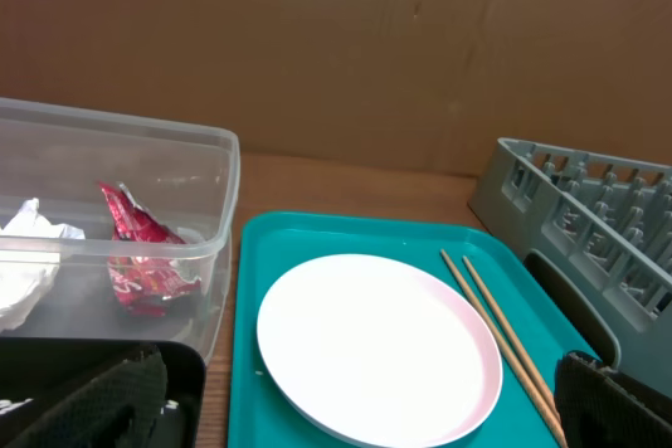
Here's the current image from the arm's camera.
| the red sauce packet vs the teal tray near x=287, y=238 closer to fingers | red sauce packet |
